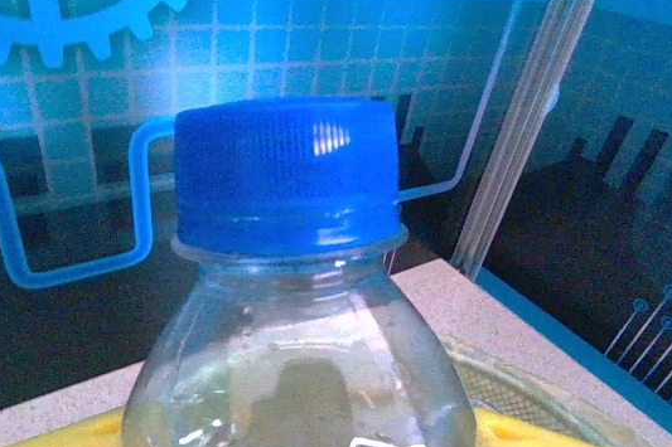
**How long does the blue cap at 284,176 measure from end to end?**
I'd say 36 mm.

**Give the 3D distance separating the blue cap at 284,176 and the blue-capped bottle at 298,417.**
Approximately 33 mm.

**Quick one: depth of the blue-capped bottle at 298,417?**
The depth is 67 mm.

**What's the blue cap at 284,176's width?**
Approximately 22 mm.

